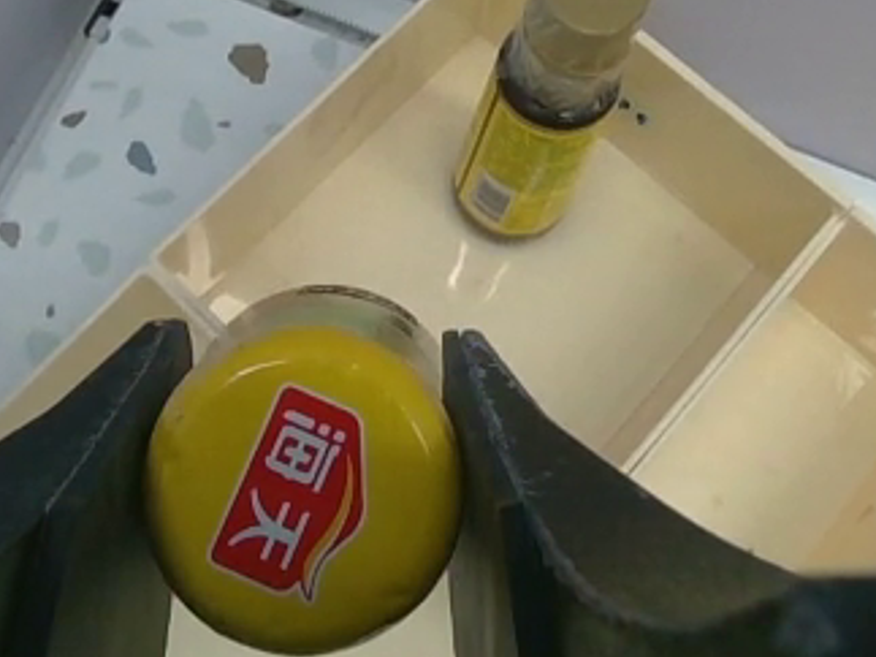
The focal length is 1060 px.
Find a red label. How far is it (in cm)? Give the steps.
Position in the image: (294, 509)
Edges: (264, 584), (341, 408)
Apparent size = sqrt((341 - 264)^2 + (584 - 408)^2) = 192 px
Physical size ≈ 1.8 cm
Depth = focal length * physical size / apparent size = 1060 * 1.8 / 192 = 9.9 cm
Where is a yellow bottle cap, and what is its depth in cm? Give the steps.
Position in the image: (299, 454)
Edges: (303, 327), (303, 652)
Apparent size = 652 - 327 = 325 px
Physical size ≈ 3.2 cm
Depth = focal length * physical size / apparent size = 1060 * 3.2 / 325 = 10.4 cm
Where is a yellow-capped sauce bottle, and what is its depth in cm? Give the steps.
Position in the image: (554, 88)
Edges: (498, 61), (608, 113)
Apparent size = sqrt((608 - 498)^2 + (113 - 61)^2) = 122 px
Physical size ≈ 3.5 cm
Depth = focal length * physical size / apparent size = 1060 * 3.5 / 122 = 30.4 cm
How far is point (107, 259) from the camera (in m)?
0.40
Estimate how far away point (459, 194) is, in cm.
38.5
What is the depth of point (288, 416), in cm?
10.3
